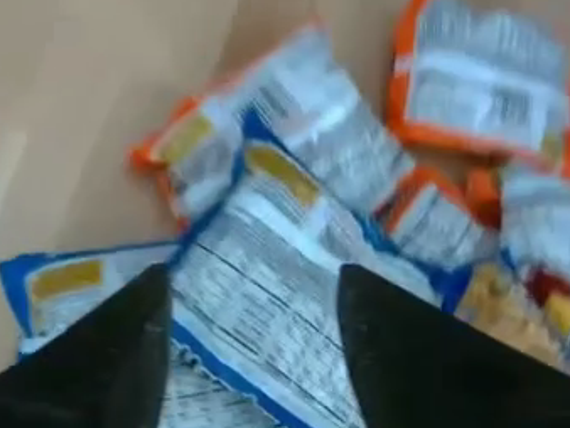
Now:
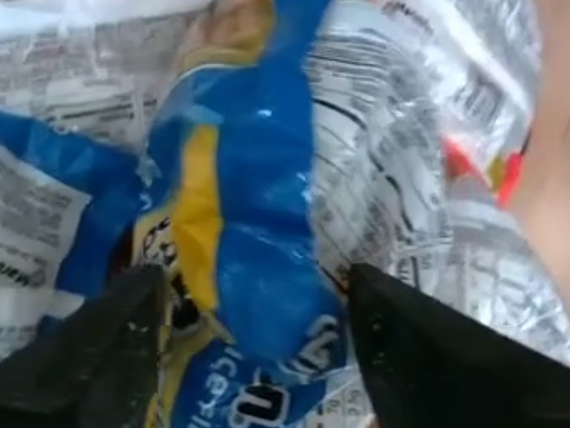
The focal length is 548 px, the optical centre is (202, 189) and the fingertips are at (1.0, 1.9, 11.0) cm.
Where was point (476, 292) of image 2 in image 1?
[540, 234]
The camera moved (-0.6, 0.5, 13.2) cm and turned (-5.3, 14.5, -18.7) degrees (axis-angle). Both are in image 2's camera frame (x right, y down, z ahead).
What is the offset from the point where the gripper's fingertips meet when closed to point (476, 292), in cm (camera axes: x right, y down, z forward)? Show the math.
Same point in image 1: (540, 234)
Lens distortion: small
Corrected for the turn = (540, 234) rotated by (5.3, -14.5, 18.7) degrees = (351, 255)
Shift in x = 351 - 476 = -125 px
Pixels from centre = 351 - 202 = 149 px
Depth = (focal length * move right - pixels from centre * move ahead) / shift = (548 * (-0.6) - 149 * 13.2) / (-125) = (-328.8 - 1966.8) / (-125) = -2295.6 / (-125) = 18.4 cm
Right of the camera = (x - centre x) * depth / focal length = (476 - 202) * 18.4 / 548 = 9.2 cm
Down from the camera = (y - centre y) * depth / focal length = (292 - 189) * 18.4 / 548 = 3.5 cm
Offset = (right, down, depth) - fingertips = (9.2, 3.5, 18.4) - (1.0, 1.9, 11.0) = (8.2, 1.6, 7.4) cm
If I closed now, would that point be between the fingertips? no
